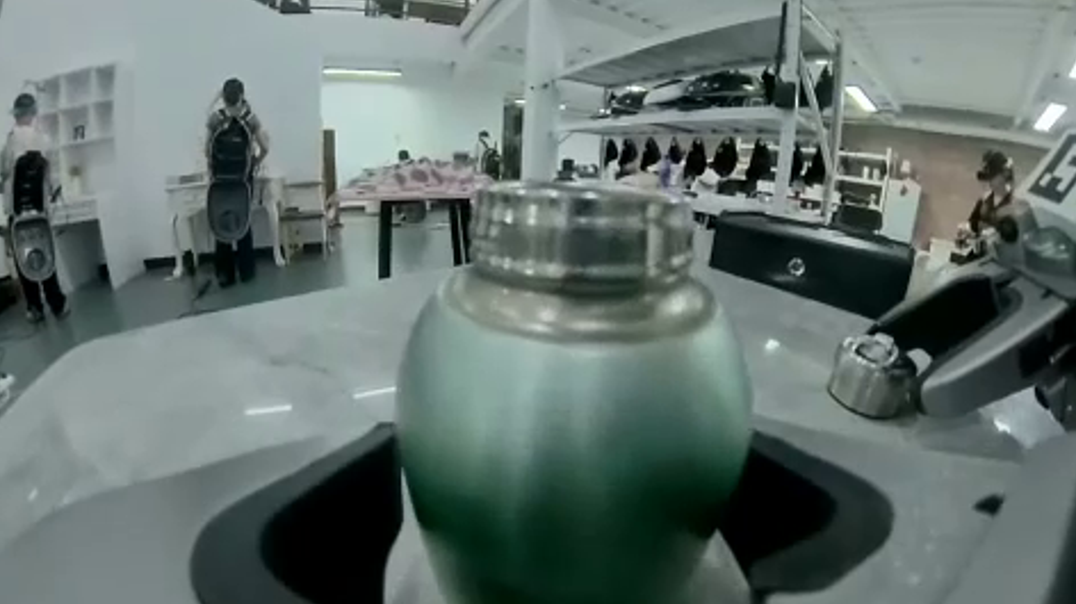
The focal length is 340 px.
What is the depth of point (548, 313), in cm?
7.1
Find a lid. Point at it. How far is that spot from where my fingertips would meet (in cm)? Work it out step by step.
Where the fingertips would meet: at (586, 418), depth ≈ 11.0 cm
Lid: at (543, 235), depth ≈ 7.1 cm
Forward = object depth − fingertip depth = 7.1 − 11.0 = -3.9 cm
Right of the fingertips ≈ -1.2 cm
Down from the fingertips ≈ -5.8 cm
Distance = √(forward² + right² + down²) = √((-3.9)² + (-1.2)² + (-5.8)²) = 7.1 cm
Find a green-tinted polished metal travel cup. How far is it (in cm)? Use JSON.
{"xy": [577, 402], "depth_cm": 6.5}
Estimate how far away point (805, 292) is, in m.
0.356
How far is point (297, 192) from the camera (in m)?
2.805
